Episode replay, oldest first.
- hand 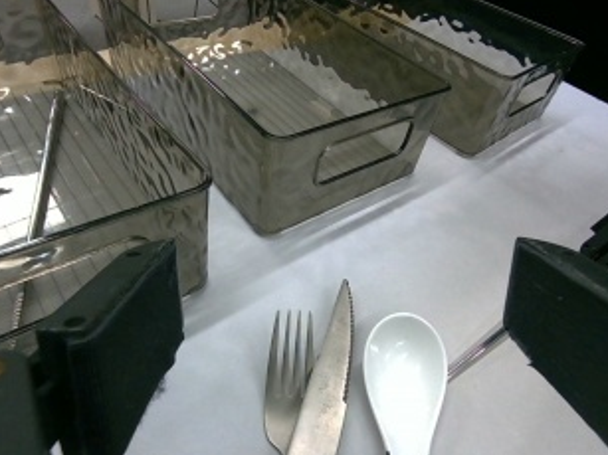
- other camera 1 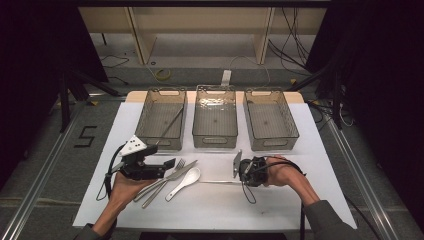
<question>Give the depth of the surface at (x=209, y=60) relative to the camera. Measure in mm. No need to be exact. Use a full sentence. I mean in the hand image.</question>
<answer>The surface at (x=209, y=60) appears at a camera distance of 428 mm.</answer>
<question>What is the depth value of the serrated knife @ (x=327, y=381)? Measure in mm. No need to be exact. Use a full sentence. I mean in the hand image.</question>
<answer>The depth at the serrated knife @ (x=327, y=381) is 203 mm.</answer>
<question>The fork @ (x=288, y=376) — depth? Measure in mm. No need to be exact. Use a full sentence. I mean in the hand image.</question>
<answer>The fork @ (x=288, y=376) sits 210 mm from the camera.</answer>
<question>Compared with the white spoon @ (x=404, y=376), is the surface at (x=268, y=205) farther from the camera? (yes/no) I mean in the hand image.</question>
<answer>yes</answer>
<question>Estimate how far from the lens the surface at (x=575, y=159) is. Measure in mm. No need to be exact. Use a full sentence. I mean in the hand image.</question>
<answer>In camera coordinates, the surface at (x=575, y=159) has a depth of 402 mm.</answer>
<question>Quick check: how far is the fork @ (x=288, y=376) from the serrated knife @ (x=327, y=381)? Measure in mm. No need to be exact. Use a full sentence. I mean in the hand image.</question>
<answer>The direct distance between the fork @ (x=288, y=376) and the serrated knife @ (x=327, y=381) works out to 20 mm.</answer>
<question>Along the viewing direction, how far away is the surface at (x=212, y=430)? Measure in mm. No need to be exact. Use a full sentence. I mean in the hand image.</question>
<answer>The z-distance from the camera to the surface at (x=212, y=430) is 190 mm.</answer>
